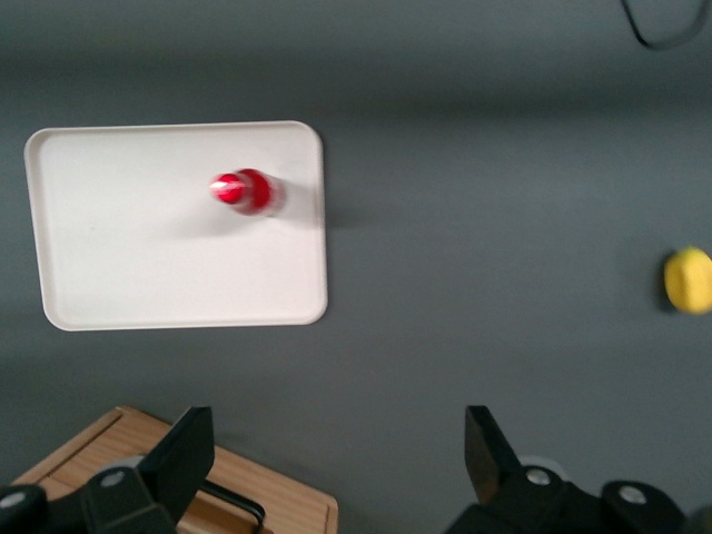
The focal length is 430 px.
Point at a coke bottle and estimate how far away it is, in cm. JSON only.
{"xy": [246, 191], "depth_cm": 42.1}
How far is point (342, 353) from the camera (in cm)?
59.0
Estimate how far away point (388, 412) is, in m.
0.602
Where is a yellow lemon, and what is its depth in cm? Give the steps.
Location: (690, 278)
Edge pixels: (685, 247), (685, 313)
Span in pixels = 313 - 247 = 66 px
Physical span ~ 8.7 cm
Depth = focal length * physical span / span in pixels = 430 * 8.7 / 66 = 56.7 cm
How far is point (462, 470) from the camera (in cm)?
61.5
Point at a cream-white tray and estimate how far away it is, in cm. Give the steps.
Location: (134, 267)
Edge pixels: (33, 231), (325, 222)
Span in pixels = sqrt((325 - 33)**2 + (231 - 222)**2) = 292 px
Physical span ~ 38.4 cm
Depth = focal length * physical span / span in pixels = 430 * 38.4 / 292 = 56.5 cm
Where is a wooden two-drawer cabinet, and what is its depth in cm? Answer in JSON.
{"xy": [276, 487], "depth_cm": 57.2}
